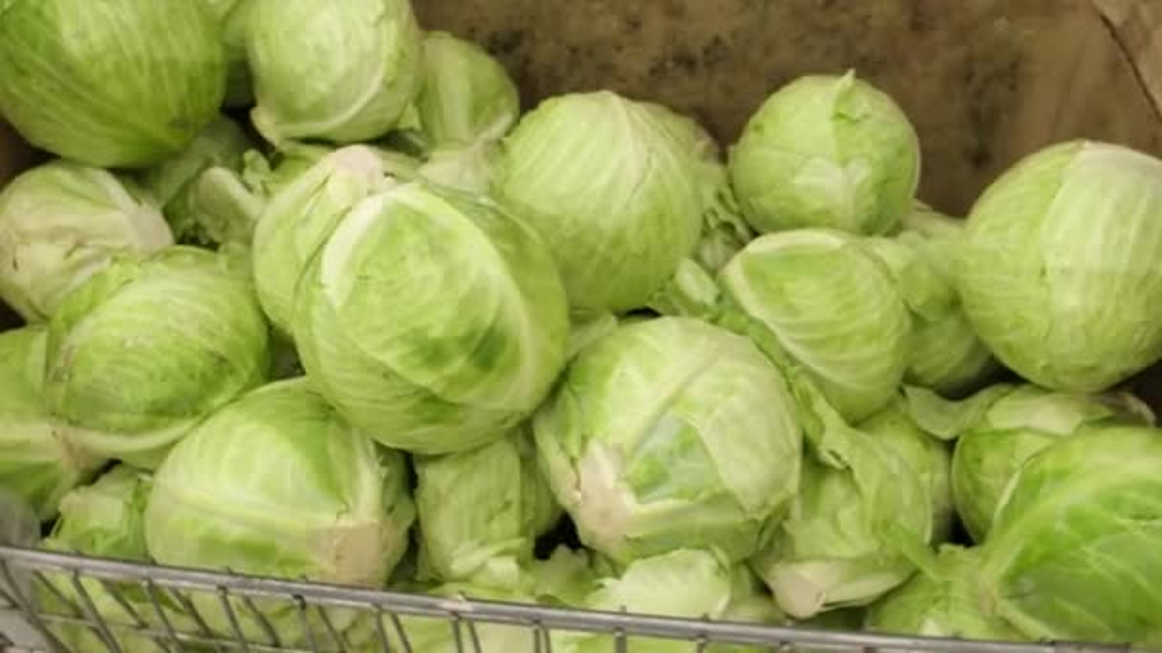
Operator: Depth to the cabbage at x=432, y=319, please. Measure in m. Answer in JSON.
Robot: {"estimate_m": 1.3}
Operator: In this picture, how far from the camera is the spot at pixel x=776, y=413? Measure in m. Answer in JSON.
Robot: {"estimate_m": 1.4}
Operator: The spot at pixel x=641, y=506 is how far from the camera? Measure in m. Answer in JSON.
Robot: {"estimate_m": 1.4}
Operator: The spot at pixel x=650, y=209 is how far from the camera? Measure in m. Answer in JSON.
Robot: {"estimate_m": 1.5}
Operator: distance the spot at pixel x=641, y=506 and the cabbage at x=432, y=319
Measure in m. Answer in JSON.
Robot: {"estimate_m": 0.2}
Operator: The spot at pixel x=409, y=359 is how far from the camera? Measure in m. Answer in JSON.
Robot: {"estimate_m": 1.3}
